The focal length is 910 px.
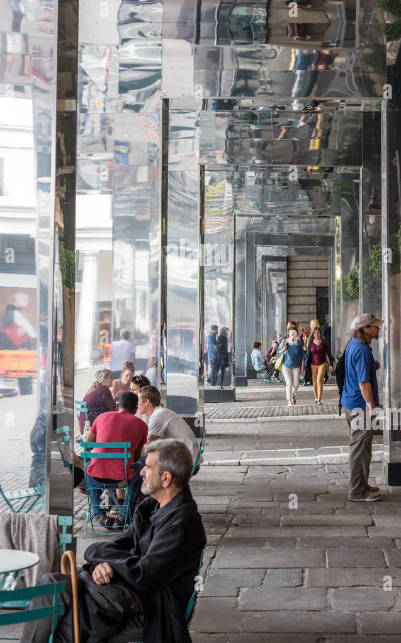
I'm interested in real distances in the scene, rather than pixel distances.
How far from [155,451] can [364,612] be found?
176 centimetres

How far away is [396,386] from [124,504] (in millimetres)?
3411

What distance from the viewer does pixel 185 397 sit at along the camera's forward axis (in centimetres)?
1178

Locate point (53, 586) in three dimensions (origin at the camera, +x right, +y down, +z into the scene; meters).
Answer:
(-0.49, 0.89, 3.10)

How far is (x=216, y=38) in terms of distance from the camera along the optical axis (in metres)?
7.85

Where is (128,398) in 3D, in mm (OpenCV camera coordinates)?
(-536, 570, 6851)

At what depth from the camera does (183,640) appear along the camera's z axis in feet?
11.2

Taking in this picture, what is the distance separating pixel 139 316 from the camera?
36.0ft

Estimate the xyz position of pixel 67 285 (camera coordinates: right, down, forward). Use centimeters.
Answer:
(-72, -20, 498)

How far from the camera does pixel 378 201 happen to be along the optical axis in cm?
1196

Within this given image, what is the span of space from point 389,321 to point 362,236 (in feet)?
13.5

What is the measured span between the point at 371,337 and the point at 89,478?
290 cm

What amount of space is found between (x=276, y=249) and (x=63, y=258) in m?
25.6

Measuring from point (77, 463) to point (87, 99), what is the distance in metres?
5.22

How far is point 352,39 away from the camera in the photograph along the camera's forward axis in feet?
26.1

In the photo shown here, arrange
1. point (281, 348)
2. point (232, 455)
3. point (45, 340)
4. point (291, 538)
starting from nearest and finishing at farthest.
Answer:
point (45, 340)
point (291, 538)
point (232, 455)
point (281, 348)

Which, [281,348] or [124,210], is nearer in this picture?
[124,210]

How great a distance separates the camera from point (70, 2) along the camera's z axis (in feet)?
16.1

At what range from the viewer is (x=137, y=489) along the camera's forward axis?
21.6 ft

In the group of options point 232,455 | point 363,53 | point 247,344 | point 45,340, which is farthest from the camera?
point 247,344

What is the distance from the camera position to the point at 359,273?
1301 centimetres

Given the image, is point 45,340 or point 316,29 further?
point 316,29

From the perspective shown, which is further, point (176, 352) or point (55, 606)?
point (176, 352)
